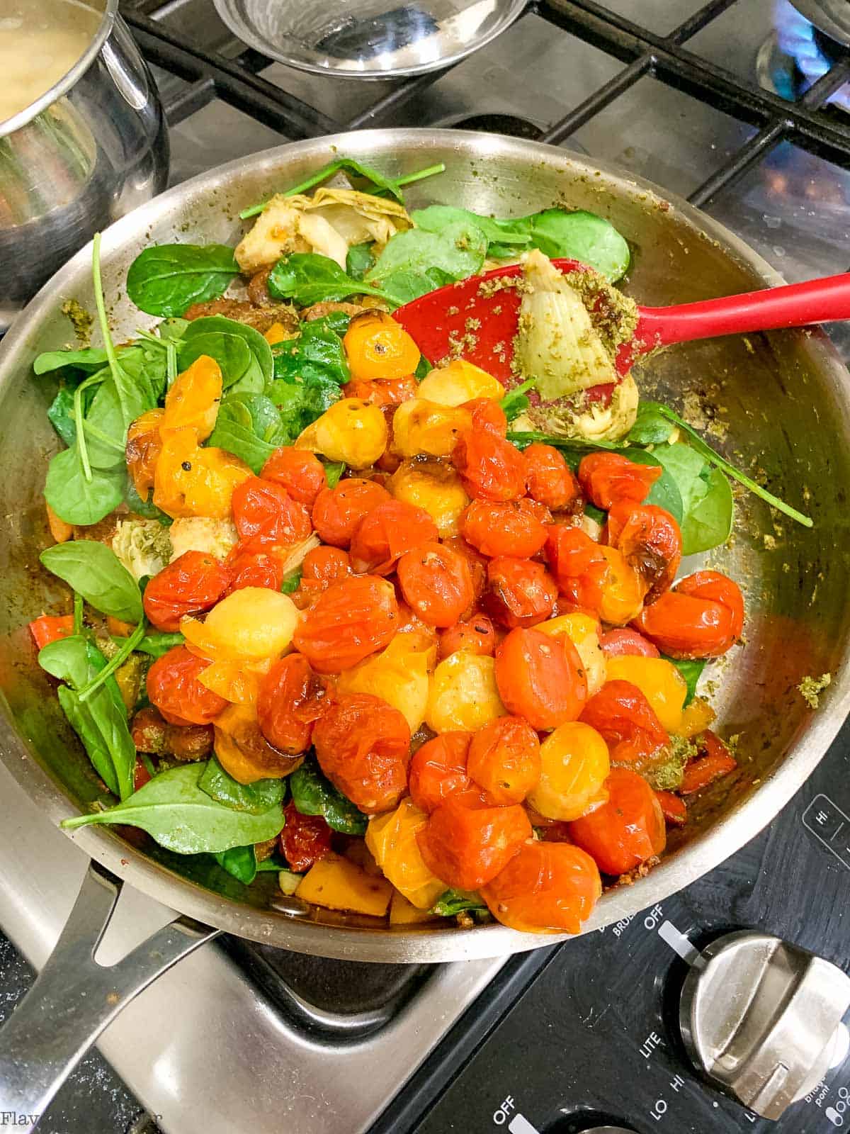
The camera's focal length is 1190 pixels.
larger object (the spinach leaf at (186, 816) vs the yellow cherry tomato at (571, 772)) = spinach leaf
the orange cherry tomato at (364, 751) breadth (centimeters) = 3
estimated width of the spinach leaf at (186, 816) (centimeters) = 3
true width of the artichoke heart at (558, 334) (centimeters) = 3
the artichoke heart at (558, 334) len (centimeters) = 6
